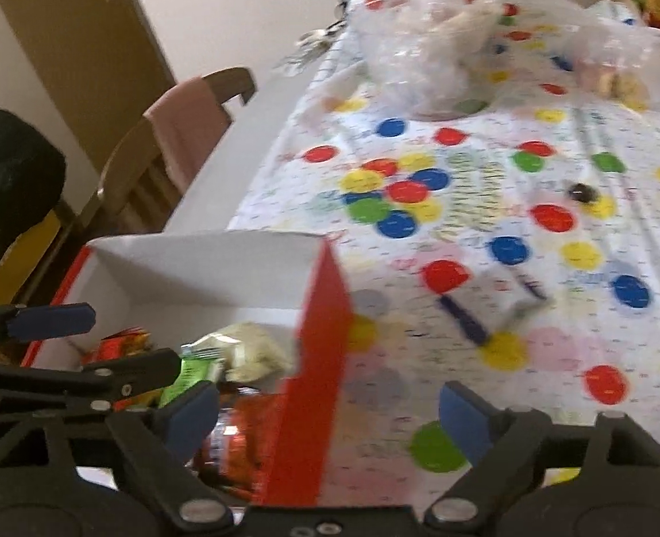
In this image, is pixel x=279, y=323 over 0.2 meters away from the camera?

yes

Between pixel x=253, y=337 and pixel x=428, y=139, how far is it in m?

0.341 meters

Find the depth of pixel x=409, y=117. [m]

0.561 meters

Depth of pixel x=253, y=337 from the viewer in m?

0.343 meters

